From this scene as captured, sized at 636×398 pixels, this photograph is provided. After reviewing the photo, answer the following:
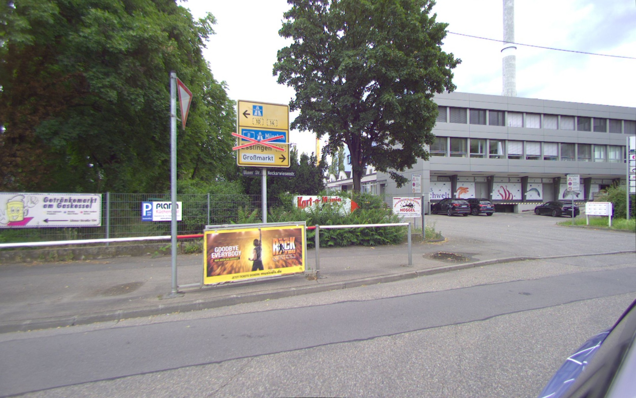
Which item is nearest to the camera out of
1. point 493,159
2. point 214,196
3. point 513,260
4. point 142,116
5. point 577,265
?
point 577,265

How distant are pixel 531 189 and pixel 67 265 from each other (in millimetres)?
46011

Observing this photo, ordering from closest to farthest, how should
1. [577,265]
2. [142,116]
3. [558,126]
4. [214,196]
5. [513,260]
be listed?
[577,265] → [513,260] → [214,196] → [142,116] → [558,126]

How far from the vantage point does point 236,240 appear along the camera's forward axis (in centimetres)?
555

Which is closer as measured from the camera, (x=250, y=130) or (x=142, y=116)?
(x=250, y=130)

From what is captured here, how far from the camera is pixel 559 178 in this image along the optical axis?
4073 cm

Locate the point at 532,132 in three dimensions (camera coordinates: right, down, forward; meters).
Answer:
(24.41, -6.69, 36.64)

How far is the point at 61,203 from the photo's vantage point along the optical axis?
8.20 m

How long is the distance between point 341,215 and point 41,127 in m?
8.72

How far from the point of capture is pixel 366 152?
1322 centimetres

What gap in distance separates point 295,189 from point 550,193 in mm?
42729

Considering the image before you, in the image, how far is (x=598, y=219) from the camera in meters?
20.2

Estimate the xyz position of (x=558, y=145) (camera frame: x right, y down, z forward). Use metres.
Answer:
(28.23, -5.46, 37.88)

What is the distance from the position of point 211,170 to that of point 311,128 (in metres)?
22.5

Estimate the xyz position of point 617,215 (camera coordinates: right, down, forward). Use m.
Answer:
(19.62, 1.23, 21.23)

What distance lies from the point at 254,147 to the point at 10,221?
6020mm

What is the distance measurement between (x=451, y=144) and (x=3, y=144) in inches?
1504

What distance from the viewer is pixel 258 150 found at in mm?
9098

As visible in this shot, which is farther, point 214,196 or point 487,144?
point 487,144

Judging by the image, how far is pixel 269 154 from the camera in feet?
30.2

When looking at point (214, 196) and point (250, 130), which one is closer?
point (250, 130)

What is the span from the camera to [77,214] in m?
8.31

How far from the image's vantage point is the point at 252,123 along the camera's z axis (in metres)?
9.05
